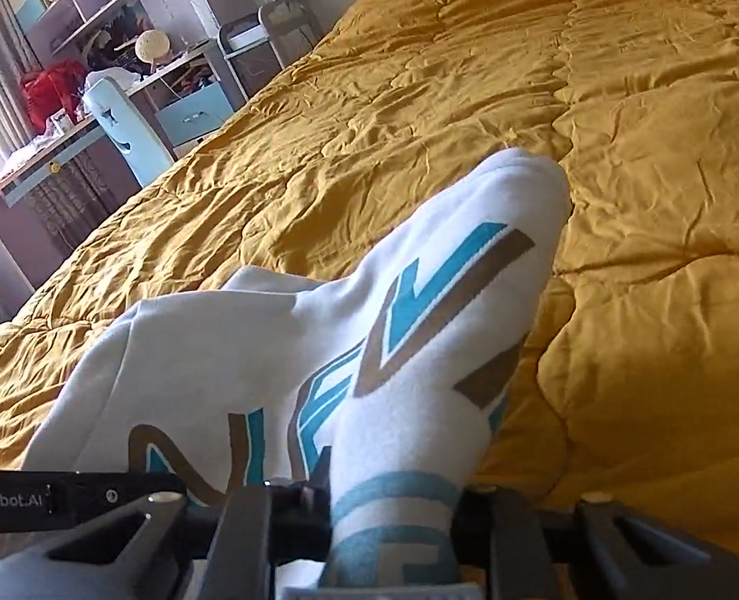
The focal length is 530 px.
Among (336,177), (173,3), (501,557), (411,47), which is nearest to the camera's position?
(501,557)

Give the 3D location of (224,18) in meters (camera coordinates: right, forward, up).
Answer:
(-0.573, 1.836, 1.117)

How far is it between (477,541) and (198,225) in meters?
0.618

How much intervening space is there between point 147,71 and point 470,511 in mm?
2398

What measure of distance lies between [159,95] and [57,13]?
98.5cm

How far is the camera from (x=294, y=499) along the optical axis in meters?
0.095

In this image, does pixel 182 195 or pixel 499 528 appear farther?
pixel 182 195

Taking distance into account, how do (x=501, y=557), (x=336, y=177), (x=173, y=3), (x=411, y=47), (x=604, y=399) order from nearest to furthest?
(x=501, y=557) → (x=604, y=399) → (x=336, y=177) → (x=411, y=47) → (x=173, y=3)

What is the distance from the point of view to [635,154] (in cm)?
40.6

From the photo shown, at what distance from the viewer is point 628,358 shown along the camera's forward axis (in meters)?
0.253

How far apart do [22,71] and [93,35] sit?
0.431m

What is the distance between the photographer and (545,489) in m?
0.216

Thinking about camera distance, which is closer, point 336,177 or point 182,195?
point 336,177

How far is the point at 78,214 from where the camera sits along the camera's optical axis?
8.027ft

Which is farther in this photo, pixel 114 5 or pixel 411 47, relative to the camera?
pixel 114 5

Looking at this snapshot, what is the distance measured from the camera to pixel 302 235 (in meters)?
0.509

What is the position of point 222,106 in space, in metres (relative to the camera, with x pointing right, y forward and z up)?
(-0.553, 1.856, 0.732)

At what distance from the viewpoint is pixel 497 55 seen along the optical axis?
93.4cm

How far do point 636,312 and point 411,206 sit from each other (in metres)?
0.253

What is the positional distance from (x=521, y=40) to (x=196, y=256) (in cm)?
80.2

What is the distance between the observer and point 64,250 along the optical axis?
2.385 m

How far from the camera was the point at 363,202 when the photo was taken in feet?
1.728

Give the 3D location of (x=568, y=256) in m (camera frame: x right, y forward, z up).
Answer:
(0.136, 0.345, 0.031)
